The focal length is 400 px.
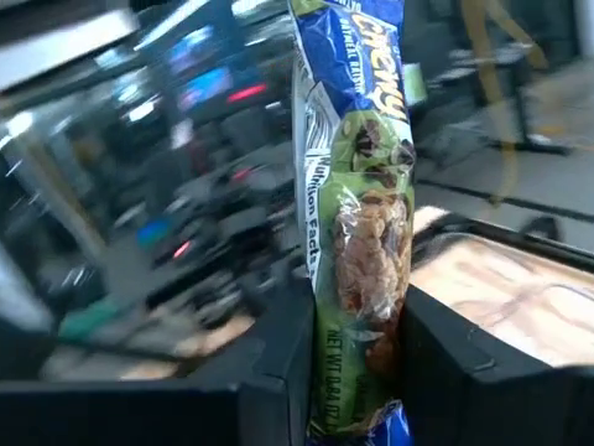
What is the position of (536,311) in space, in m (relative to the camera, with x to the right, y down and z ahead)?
(0.314, 0.116, 0.514)

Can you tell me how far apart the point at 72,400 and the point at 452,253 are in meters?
0.74

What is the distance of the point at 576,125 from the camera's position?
2.98m

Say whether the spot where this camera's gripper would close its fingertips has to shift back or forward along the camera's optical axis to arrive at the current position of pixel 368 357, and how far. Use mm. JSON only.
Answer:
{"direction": "back", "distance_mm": 26}

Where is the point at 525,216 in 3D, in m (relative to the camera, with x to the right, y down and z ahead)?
(1.308, -0.039, 2.251)

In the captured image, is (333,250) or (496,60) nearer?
(333,250)

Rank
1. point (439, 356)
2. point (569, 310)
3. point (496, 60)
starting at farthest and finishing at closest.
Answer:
1. point (496, 60)
2. point (569, 310)
3. point (439, 356)

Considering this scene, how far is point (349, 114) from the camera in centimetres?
9.1

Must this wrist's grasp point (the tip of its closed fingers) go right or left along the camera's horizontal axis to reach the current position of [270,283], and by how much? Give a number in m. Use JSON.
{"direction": "left", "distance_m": 0.044}

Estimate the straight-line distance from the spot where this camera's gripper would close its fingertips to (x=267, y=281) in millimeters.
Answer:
366

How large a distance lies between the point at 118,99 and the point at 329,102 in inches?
123.44

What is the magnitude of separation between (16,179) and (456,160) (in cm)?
332.2

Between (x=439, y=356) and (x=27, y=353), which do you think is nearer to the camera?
(x=439, y=356)

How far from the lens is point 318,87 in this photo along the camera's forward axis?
0.10 meters

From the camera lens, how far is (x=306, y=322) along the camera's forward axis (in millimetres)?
80

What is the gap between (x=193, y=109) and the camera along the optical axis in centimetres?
124.8

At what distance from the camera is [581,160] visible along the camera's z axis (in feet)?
8.33

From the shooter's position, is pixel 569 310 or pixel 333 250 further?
pixel 569 310

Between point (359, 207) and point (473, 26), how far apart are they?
3904 mm

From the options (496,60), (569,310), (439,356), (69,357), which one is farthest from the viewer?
(496,60)

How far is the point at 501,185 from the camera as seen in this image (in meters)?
2.65

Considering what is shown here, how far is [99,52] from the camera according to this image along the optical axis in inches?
109.15

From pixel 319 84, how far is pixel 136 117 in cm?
310.0

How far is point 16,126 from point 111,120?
0.60m

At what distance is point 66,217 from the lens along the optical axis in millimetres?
2896

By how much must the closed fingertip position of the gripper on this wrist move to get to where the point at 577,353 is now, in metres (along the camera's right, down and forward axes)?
(0.300, 0.128, 0.328)

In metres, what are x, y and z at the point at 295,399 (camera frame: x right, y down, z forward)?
(0.000, 0.031, 0.070)
